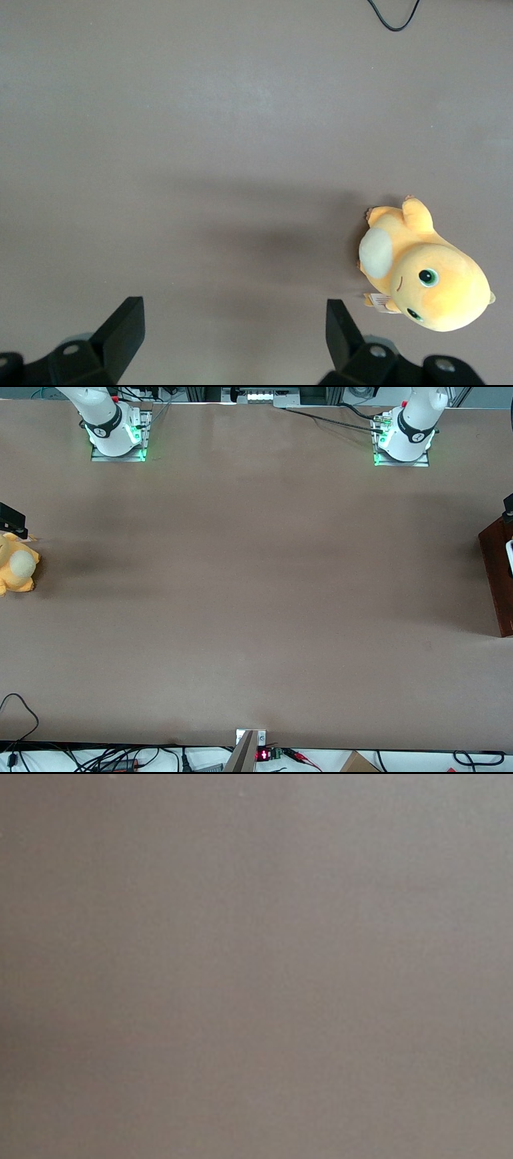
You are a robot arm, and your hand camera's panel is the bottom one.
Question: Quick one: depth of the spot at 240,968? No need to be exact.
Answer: 59 cm.

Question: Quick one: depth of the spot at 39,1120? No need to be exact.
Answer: 59 cm.

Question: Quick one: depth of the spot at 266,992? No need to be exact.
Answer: 59 cm.

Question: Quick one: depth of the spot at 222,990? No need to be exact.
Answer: 59 cm.

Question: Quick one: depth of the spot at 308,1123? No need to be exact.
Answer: 62 cm.

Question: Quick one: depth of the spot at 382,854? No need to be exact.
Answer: 58 cm.

